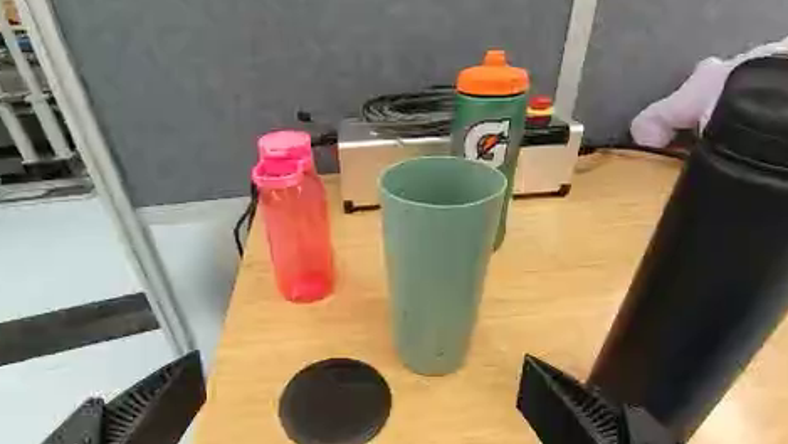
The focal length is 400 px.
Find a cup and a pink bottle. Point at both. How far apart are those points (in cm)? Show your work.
Cup: at (457, 231), depth ≈ 26.0 cm
Pink bottle: at (293, 206), depth ≈ 37.9 cm
Difference across the image ≈ 13.2 cm
Depth difference = 37.9 - 26.0 = 11.9 cm
Straight-line distance = √(difference across the image² + depth difference²) = √(13.2² + 11.9²) = 17.8 cm
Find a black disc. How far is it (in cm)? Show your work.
Pixel: (338, 399)
Opposite edges: (279, 406), (390, 406)
Apparent span = 390 - 279 = 111 px
Physical span ≈ 9.1 cm
Depth = focal length × physical span / apparent span = 400 × 9.1 / 111 = 32.8 cm
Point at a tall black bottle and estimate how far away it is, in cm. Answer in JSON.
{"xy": [778, 172], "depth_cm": 16.6}
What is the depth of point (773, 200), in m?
0.169
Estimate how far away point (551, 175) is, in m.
0.593
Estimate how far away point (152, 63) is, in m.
0.657
